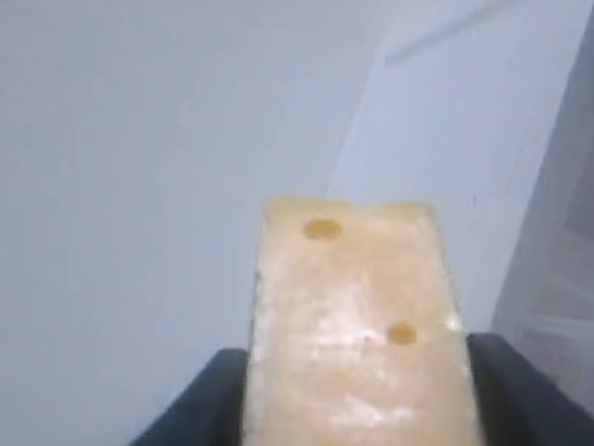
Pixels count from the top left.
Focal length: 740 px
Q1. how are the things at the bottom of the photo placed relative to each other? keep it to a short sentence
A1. the yellowish block is between the two dark gripper fingers.

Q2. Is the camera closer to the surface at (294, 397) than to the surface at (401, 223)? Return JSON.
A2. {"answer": true}

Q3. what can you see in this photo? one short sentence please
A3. a pale yellow spongy-looking block with two darker spots, and a dark gripper finger on each side of it.

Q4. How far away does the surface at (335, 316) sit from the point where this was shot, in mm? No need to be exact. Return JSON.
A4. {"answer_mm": 116}

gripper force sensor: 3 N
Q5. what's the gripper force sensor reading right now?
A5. it reads 3 N

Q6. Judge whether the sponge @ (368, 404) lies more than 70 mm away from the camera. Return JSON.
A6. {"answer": true}

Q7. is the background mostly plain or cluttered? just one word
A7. plain

